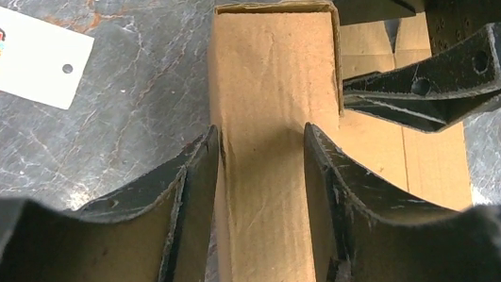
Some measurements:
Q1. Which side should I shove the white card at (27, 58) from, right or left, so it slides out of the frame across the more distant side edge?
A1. left

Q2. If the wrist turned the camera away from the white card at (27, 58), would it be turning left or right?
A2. right

